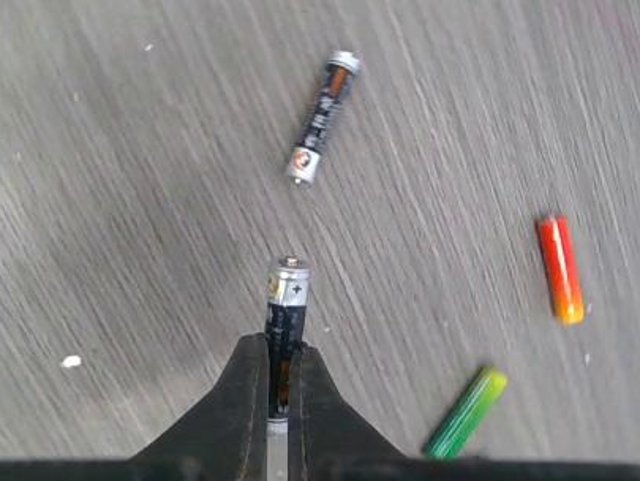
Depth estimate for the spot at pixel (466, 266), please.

234 mm

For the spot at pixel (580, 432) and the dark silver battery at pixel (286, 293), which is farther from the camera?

The spot at pixel (580, 432)

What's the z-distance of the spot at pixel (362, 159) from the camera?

212 mm

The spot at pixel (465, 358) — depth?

238 mm

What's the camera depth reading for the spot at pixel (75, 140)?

176 mm

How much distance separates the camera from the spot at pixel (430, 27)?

217 mm

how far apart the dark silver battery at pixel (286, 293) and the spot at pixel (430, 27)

128 mm

